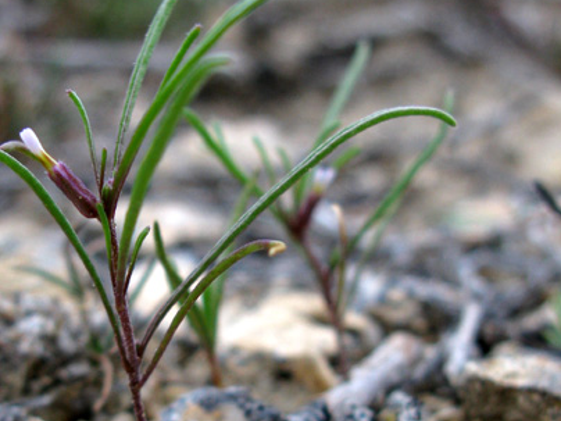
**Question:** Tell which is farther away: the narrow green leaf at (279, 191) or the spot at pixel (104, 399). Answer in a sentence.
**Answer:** I'd go with the spot at pixel (104, 399).

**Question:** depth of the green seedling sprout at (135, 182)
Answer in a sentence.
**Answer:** I'd say 10.2 centimetres.

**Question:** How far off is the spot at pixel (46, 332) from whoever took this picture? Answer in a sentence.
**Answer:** The spot at pixel (46, 332) sits about 14.2 centimetres away.

